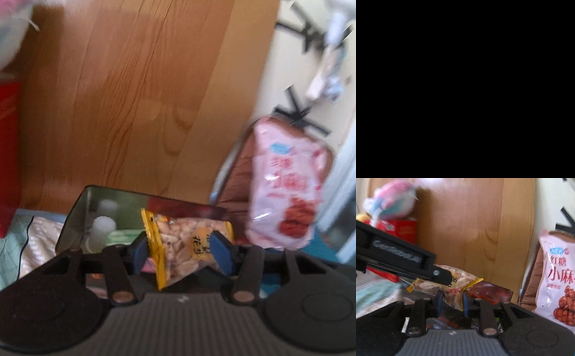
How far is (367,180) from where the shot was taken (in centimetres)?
43.5

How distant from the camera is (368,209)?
0.31m

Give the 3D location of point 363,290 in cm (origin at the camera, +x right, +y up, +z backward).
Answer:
(-27.3, -6.8, -26.6)

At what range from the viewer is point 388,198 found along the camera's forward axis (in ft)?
0.87

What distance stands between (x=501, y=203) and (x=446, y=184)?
176mm

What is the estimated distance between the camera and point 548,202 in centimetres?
26.6

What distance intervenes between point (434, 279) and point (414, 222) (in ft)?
1.10

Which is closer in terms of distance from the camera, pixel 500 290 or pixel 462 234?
pixel 500 290

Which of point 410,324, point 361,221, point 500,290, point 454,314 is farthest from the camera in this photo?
point 361,221

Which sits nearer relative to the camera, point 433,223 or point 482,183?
point 482,183

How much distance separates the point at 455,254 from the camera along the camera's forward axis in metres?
0.39

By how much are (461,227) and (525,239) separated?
0.588 feet

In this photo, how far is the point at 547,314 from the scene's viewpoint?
22.8cm

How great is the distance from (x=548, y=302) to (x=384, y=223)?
0.48 m

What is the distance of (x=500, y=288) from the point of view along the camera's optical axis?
0.833ft

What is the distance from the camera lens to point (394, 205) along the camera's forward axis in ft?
0.93

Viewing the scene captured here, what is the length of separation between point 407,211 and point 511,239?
310 millimetres

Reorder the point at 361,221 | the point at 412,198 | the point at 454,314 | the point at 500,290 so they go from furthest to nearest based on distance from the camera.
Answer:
the point at 361,221 → the point at 412,198 → the point at 500,290 → the point at 454,314

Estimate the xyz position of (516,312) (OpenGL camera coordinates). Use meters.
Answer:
(0.036, -0.032, -0.081)

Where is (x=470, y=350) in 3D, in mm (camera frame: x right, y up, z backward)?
(3, -34, -46)

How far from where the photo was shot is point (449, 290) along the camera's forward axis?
0.504 ft

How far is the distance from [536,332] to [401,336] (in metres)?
0.07

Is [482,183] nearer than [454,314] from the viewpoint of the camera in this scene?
No
